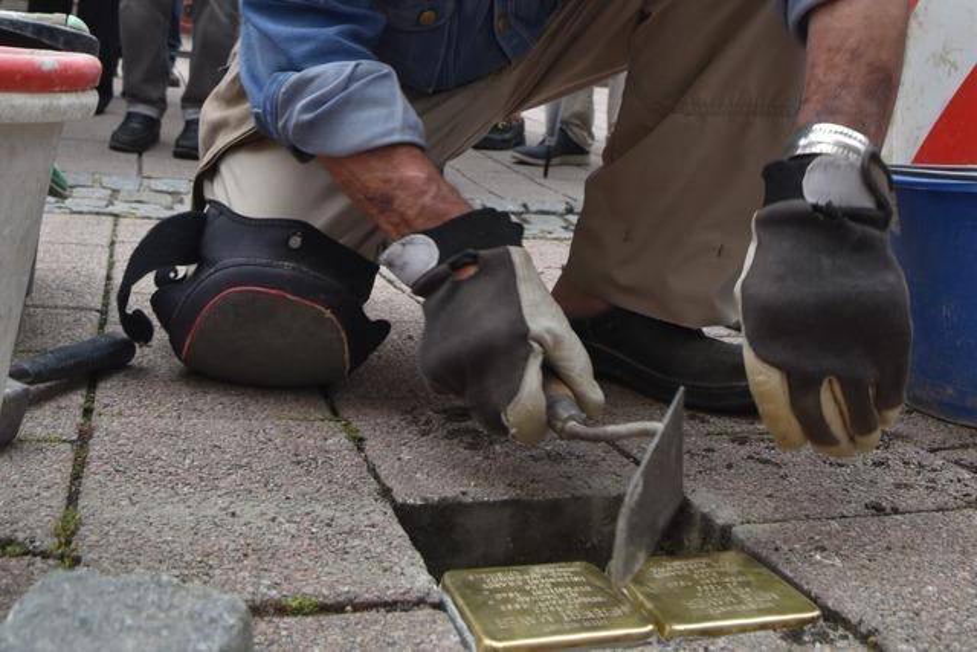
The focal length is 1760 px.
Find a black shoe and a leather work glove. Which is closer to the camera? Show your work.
Black shoe: pixel (667, 361), depth ≈ 158.9 cm
Leather work glove: pixel (826, 304), depth ≈ 116.7 cm
Comparison: 116.7 < 158.9
Closer to the camera: leather work glove
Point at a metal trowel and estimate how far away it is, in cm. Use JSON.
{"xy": [643, 484], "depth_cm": 111.6}
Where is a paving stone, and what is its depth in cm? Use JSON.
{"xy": [246, 510], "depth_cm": 122.7}
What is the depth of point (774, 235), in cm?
120.3
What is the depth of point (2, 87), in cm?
95.2
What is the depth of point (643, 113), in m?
1.625
